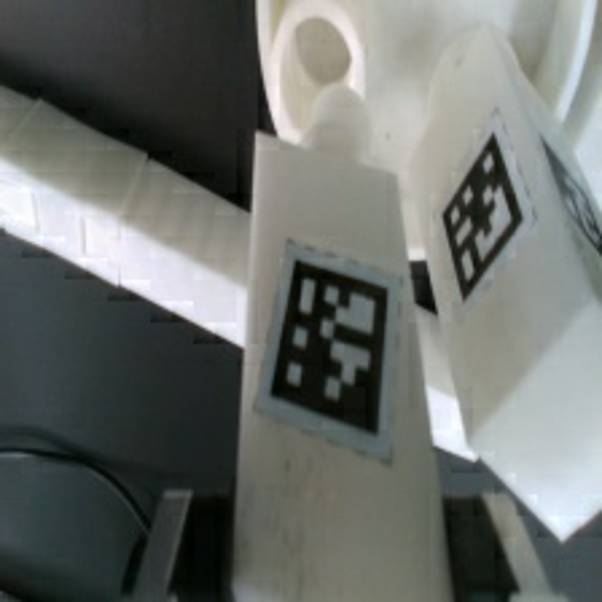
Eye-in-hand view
Q1. Give the depth of the surface at (73, 186) relative to the camera. Round it.
A1. 18 cm.

Q2. Depth to the surface at (202, 84), please. Round it.
A2. 19 cm.

Q3. Distance of the surface at (447, 138) from the lens? Round it.
A3. 15 cm.

Q4. How far off is the surface at (87, 184) from whoever took this picture? Round it.
A4. 19 cm.

Q5. I want to know how far the surface at (229, 135) is from the camera. Round it.
A5. 20 cm.

Q6. What's the z-distance of the surface at (44, 151) from the camera? Round it.
A6. 19 cm.

Q7. I'd like the distance from the camera to the surface at (57, 146). Round it.
A7. 19 cm.

